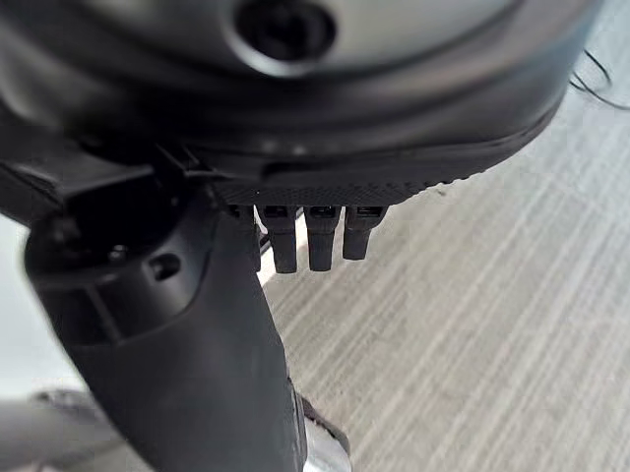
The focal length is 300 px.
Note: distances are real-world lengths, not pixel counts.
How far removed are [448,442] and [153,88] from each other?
29.34 inches

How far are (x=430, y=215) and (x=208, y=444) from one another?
734mm

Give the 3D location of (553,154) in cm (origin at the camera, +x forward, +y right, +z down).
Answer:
(75.3, 60.8, -23.5)

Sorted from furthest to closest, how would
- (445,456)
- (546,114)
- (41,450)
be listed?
(445,456), (41,450), (546,114)

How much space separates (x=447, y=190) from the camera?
2.441 ft

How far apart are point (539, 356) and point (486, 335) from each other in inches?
4.32

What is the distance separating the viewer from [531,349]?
628mm

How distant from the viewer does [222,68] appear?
0.150ft

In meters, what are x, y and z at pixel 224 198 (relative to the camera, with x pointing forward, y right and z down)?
(0.070, -0.021, -0.012)

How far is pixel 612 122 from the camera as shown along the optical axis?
76.7 cm

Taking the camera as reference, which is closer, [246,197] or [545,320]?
[246,197]

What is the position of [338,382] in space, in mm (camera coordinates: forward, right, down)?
(638, 51, 290)

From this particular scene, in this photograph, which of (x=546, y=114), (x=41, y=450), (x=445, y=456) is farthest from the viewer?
(x=445, y=456)

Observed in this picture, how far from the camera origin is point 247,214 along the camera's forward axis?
124mm

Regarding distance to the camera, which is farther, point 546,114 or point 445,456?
point 445,456

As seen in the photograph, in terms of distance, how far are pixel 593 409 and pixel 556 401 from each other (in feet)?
0.24

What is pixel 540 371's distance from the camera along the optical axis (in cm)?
61.5

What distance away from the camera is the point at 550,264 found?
67.6 cm

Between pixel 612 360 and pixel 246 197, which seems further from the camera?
pixel 612 360

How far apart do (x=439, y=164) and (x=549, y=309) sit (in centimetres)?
77.7

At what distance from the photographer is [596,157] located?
74.3 cm

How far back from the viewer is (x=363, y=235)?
143 mm

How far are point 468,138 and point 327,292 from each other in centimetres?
64.8
